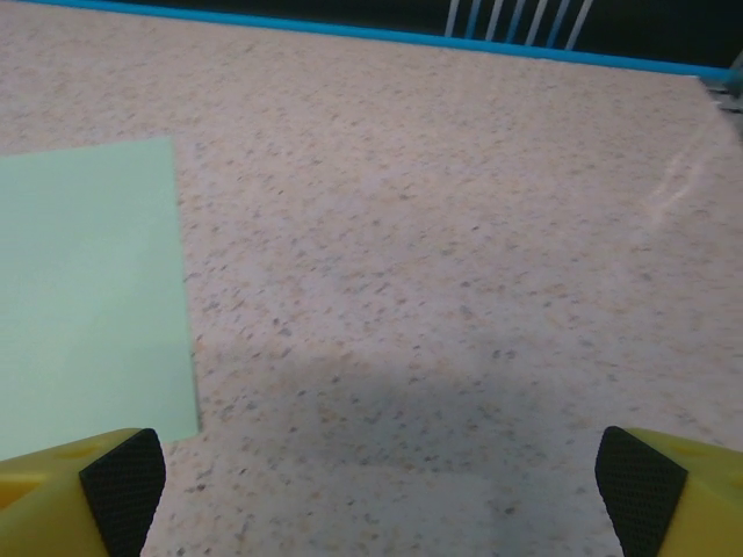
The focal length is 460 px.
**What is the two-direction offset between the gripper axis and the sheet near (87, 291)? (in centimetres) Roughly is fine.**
13 centimetres to the left and 2 centimetres down

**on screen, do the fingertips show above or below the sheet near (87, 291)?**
below

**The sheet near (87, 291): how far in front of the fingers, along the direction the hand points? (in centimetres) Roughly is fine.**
11 centimetres

